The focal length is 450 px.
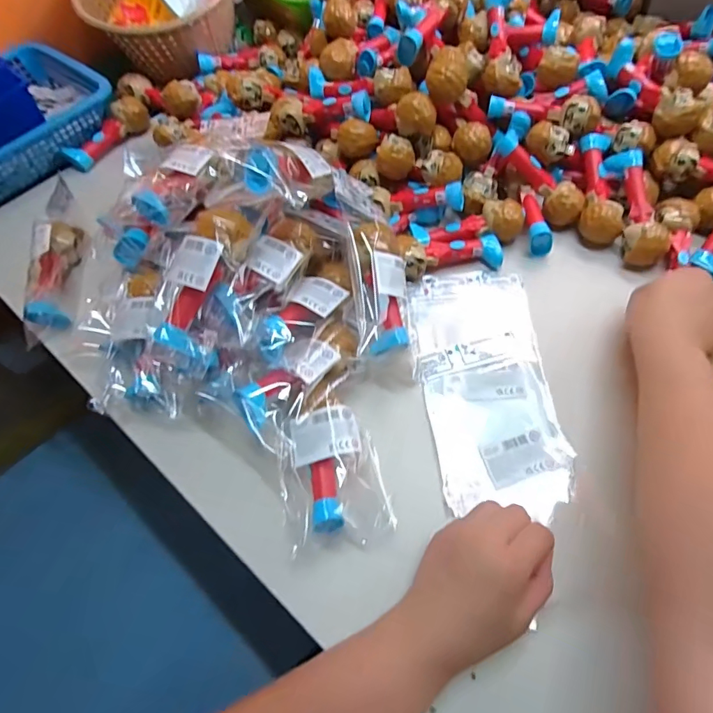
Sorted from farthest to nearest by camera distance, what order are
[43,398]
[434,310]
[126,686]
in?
[126,686] > [43,398] > [434,310]

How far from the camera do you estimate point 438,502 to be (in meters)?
0.384

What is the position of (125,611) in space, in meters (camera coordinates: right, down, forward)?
(-0.749, 0.832, 1.623)

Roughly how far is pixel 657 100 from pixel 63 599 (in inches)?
75.75

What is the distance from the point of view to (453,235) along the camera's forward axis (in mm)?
488

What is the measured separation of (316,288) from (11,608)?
5.231 ft

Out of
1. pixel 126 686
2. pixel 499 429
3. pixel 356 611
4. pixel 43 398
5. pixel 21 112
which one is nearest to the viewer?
pixel 356 611

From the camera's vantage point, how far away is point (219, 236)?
1.219 ft

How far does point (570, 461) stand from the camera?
381 millimetres

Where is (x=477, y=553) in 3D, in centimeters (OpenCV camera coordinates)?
(8.2, 13.0, 30.4)

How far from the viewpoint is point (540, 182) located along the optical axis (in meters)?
0.481

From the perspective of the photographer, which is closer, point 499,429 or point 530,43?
point 499,429

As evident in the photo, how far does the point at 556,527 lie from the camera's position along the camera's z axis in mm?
368

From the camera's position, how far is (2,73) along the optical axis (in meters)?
0.555

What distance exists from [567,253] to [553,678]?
0.395 m

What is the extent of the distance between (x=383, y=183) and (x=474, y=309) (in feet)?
0.634

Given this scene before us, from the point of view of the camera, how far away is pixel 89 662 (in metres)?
1.558

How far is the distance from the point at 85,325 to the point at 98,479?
1.200 m

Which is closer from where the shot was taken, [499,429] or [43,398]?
[499,429]

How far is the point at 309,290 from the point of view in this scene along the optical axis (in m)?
0.421

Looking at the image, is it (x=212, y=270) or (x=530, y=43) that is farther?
(x=530, y=43)

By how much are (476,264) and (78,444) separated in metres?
1.344

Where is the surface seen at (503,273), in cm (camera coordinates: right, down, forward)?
(16.4, -9.3, 48.5)
